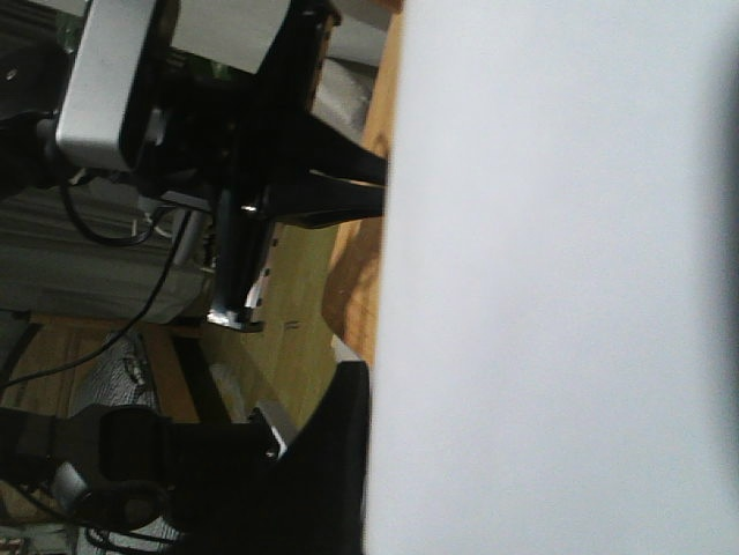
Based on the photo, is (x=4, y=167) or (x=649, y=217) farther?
(x=4, y=167)

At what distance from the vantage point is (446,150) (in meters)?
0.072

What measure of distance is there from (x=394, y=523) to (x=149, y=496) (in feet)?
1.513

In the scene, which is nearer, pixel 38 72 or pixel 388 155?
pixel 38 72

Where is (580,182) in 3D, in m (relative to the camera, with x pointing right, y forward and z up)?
(0.018, 0.051, 0.007)

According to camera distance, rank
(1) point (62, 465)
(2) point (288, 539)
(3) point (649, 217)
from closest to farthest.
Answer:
(3) point (649, 217) → (2) point (288, 539) → (1) point (62, 465)

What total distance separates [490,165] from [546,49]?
13mm

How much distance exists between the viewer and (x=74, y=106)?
21.1cm

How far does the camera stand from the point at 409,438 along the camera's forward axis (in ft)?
0.240

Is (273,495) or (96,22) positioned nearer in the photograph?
(273,495)

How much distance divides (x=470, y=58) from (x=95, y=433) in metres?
0.506

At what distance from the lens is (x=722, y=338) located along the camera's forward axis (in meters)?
0.041

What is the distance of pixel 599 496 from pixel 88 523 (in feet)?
1.676

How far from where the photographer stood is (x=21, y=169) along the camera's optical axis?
33.5cm

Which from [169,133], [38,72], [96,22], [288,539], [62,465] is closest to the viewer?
[288,539]

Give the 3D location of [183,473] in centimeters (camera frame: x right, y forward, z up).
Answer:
(-16.0, 48.8, -18.4)

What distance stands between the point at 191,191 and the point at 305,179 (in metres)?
0.054

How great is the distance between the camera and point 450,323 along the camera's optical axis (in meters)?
0.067

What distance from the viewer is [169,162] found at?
25.8 cm

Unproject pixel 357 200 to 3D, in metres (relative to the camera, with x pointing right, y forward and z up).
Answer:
(-0.006, 0.253, 0.025)

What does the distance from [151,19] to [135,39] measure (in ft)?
0.033

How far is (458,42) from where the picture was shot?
7.2 cm

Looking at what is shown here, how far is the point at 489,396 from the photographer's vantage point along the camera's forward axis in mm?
60
